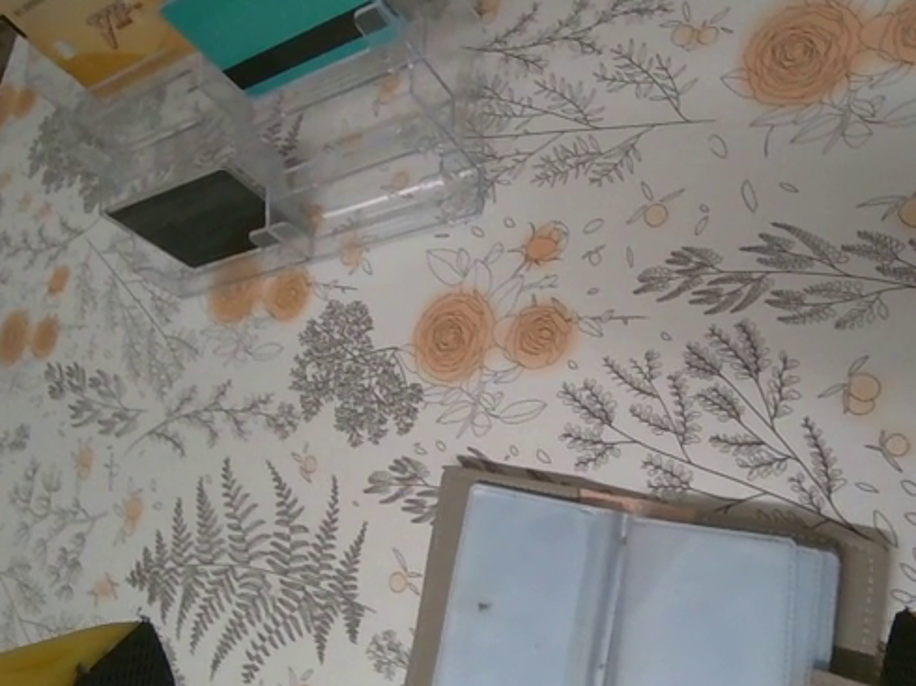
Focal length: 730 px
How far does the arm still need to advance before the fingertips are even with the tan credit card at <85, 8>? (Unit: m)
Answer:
0.292 m.
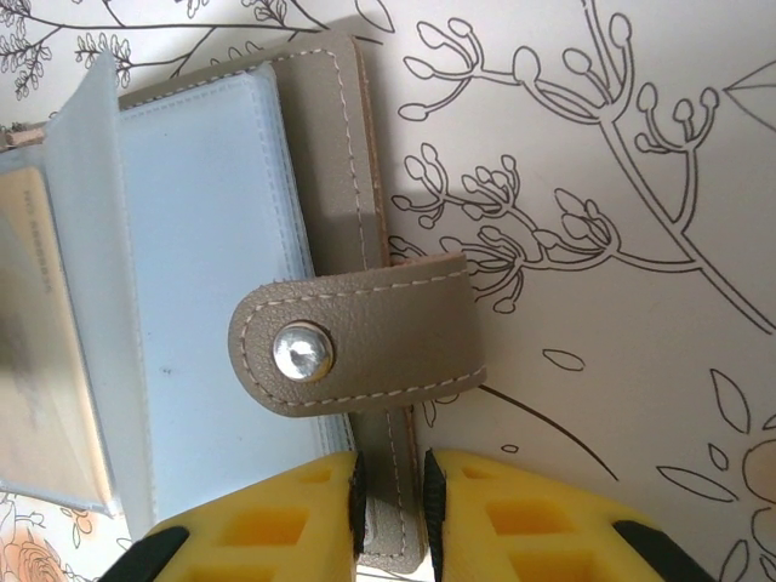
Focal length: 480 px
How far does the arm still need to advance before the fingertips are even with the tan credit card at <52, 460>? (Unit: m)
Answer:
0.026 m.
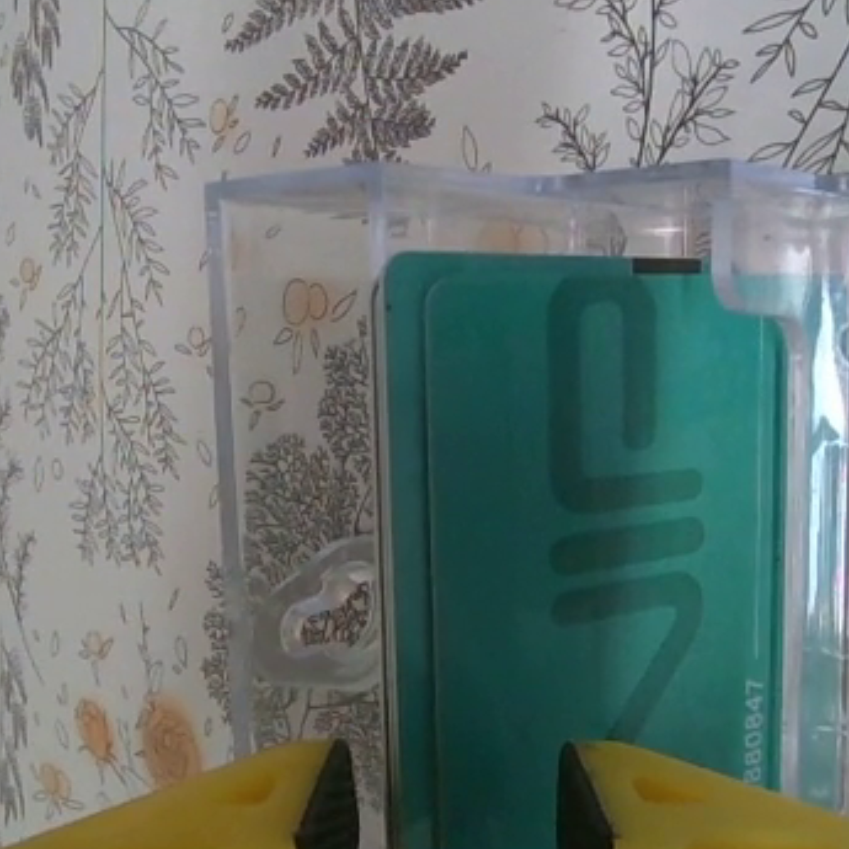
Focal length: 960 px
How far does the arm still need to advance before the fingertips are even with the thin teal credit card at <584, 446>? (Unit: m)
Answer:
0.018 m.
